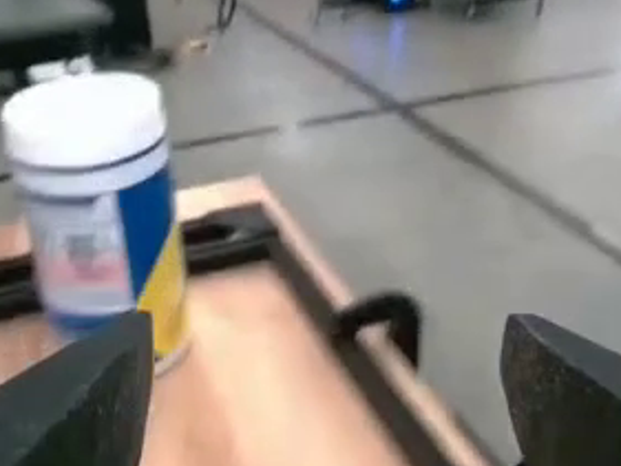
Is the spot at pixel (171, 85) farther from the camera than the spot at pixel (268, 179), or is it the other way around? The spot at pixel (171, 85) lies farther out.
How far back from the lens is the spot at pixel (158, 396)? Somewhere near 0.52 meters.
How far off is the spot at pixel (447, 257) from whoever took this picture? Approximately 2.22 meters.
